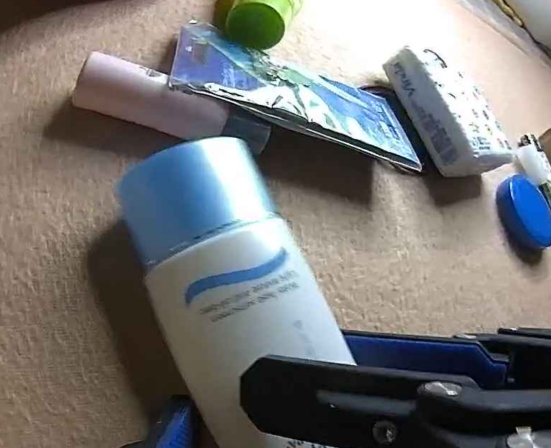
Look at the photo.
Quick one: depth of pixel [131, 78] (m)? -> Roughly 0.140 m.
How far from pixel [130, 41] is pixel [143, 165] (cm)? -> Roughly 8.5 cm.
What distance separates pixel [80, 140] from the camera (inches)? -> Roughly 5.6 in.
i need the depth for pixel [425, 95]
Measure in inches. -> Roughly 8.5 in.
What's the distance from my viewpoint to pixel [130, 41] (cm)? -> Roughly 17.2 cm.
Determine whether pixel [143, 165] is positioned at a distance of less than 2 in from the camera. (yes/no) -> No.
